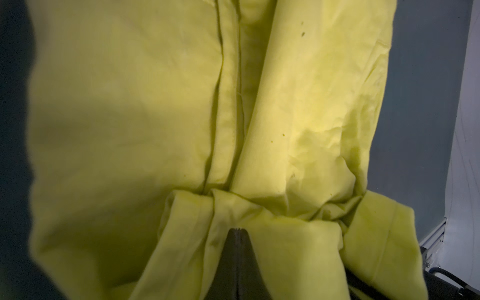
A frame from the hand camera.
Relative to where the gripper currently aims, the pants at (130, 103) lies 5 centimetres to the left and 7 centimetres up.
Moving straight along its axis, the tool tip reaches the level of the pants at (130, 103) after 2 centimetres.
